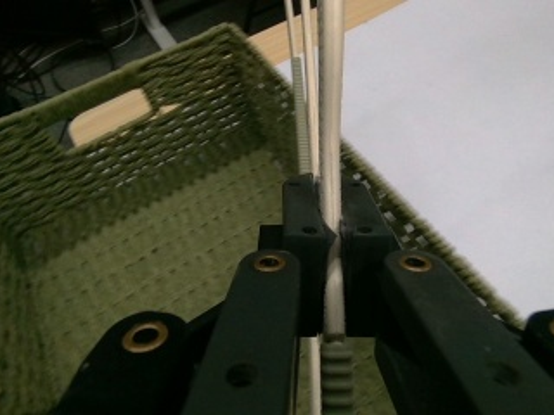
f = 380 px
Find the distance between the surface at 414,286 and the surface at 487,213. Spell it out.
Twelve inches
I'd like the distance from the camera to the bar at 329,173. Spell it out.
Four inches
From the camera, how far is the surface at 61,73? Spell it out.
Sixty-two inches
